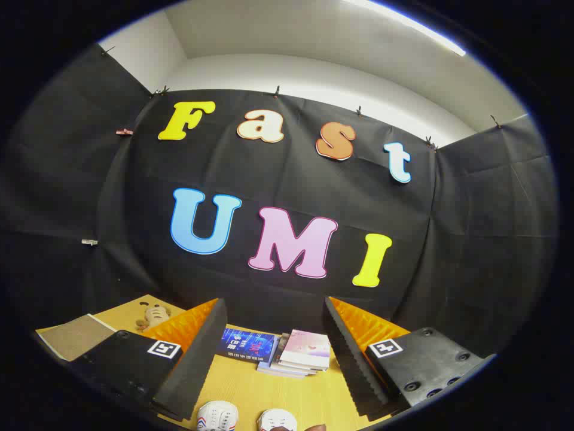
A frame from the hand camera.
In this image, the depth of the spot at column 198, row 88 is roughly 41.0 inches.
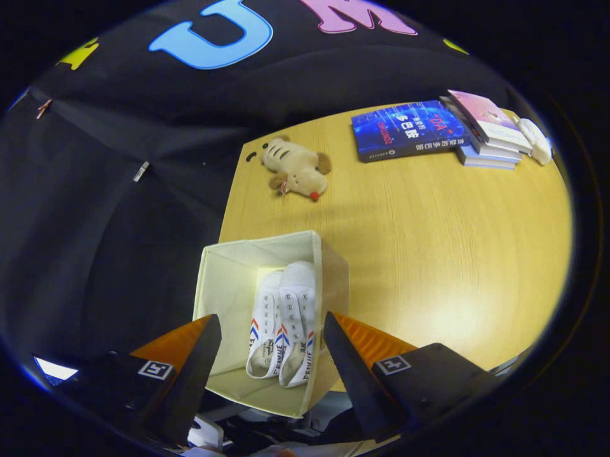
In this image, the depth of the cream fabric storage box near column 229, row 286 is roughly 13.5 inches.
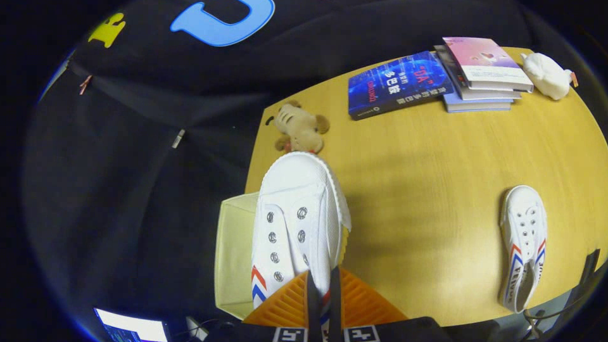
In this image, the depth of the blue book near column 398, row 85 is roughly 16.6 inches.
